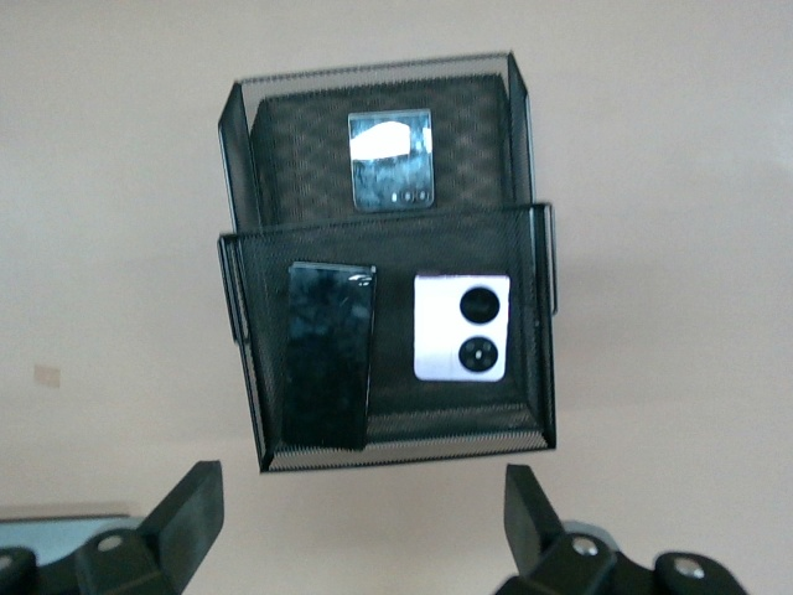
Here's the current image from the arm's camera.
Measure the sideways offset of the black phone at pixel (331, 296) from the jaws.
0.04 meters to the left

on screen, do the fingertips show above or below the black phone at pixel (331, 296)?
below

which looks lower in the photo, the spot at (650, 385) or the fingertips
the fingertips

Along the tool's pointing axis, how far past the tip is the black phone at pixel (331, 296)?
0.23 meters

